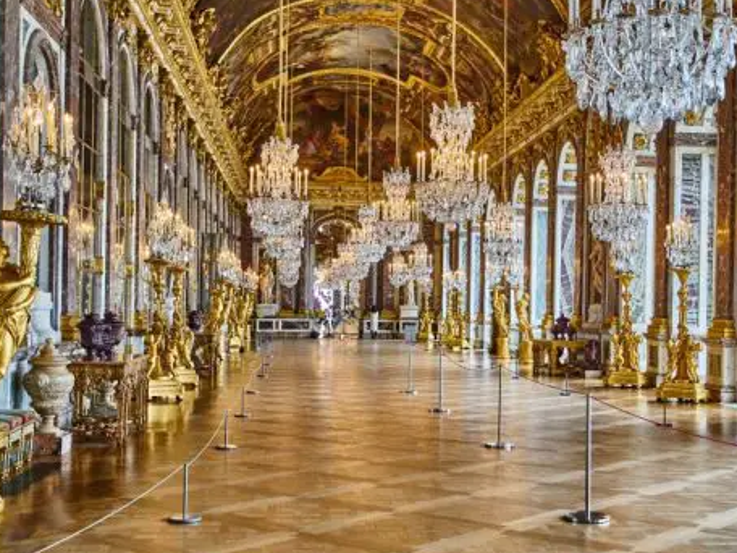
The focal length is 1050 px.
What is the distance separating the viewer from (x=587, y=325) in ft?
75.8

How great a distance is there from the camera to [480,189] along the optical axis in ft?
50.4

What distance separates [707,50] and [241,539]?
16.2ft

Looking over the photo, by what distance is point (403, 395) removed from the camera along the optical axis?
656 inches

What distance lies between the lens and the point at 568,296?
1109 inches

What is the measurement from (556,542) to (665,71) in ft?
12.4

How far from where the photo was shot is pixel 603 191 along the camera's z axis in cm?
1617

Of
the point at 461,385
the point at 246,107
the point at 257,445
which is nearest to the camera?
the point at 257,445

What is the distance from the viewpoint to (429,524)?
658cm

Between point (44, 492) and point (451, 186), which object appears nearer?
point (44, 492)

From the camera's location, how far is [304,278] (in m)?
51.7

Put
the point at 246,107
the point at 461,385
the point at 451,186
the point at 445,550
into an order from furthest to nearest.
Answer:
the point at 246,107, the point at 461,385, the point at 451,186, the point at 445,550

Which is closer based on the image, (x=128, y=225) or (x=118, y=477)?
(x=118, y=477)

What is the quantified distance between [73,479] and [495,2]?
23.1 meters

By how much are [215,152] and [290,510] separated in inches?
1104

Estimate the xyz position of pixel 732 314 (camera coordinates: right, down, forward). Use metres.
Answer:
(5.52, 0.57, 15.54)

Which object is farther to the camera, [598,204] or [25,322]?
[598,204]

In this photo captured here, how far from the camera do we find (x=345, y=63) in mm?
42439

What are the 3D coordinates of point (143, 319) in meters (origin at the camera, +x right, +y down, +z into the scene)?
(-3.68, 0.71, 17.45)

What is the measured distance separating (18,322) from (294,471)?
2639 millimetres

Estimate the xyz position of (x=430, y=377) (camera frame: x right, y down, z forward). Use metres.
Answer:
(1.26, 2.04, 21.07)

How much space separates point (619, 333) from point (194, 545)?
554 inches

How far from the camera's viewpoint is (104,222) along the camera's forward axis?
48.3 ft
